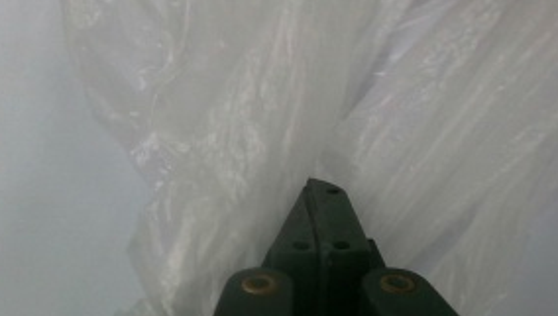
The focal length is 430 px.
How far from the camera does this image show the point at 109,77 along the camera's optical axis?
0.121m

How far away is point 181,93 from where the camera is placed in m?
0.124

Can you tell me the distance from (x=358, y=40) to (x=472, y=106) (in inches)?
1.61

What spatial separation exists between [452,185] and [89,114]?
11.2 centimetres

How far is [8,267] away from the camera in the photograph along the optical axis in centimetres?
12.2

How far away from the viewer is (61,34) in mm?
125

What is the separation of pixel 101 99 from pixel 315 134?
0.204ft

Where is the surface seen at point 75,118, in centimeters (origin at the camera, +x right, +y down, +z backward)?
(-6.2, -1.2, -12.9)

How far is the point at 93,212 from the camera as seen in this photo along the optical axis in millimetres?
123

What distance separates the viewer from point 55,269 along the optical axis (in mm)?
121

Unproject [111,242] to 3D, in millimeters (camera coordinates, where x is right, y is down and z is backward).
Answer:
(-49, 25, -121)

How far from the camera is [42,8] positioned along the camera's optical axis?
0.137 meters

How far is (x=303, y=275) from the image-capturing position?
7.9 centimetres

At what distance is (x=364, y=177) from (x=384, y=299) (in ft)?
0.223

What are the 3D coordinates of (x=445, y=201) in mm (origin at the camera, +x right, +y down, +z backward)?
(51, 14, -133)

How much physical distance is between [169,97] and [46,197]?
4.9cm

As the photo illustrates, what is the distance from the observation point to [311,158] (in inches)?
5.03

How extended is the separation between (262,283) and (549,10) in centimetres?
12.5
